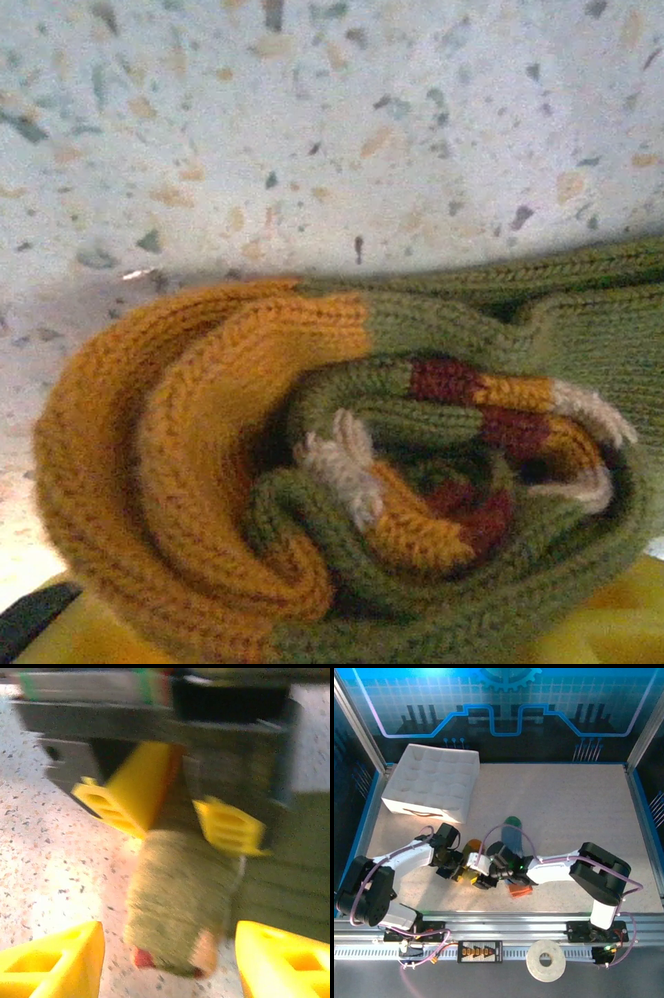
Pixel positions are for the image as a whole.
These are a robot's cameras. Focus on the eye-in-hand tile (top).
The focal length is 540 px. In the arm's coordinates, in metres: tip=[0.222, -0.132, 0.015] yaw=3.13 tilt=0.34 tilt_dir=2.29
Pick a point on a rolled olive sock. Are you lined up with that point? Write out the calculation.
Rolled olive sock: at (346, 484)
Going straight down, the gripper lands at: (367, 484)
Error right in the image ≈ -0.006 m
Error up in the image ≈ 0.033 m
Image right, in the arm's axes = (cos(yaw), sin(yaw)) = (cos(3.13), sin(3.13)) = (-1.000, 0.012)
Image up, in the arm's axes = (-sin(yaw), cos(yaw)) = (-0.012, -1.000)
Move = error right × image right + error up × image up = -0.006 × (-1.000, 0.012) + 0.033 × (-0.012, -1.000) = (0.006, -0.033) m
New position = tip + move = (0.222, -0.132) + (0.006, -0.033) = (0.228, -0.165) m
Distance to move = √(0.006² + (-0.033)²) = 0.034 m
Lined up (within 0.02 m)? 0.034 ≥ 0.02, so no
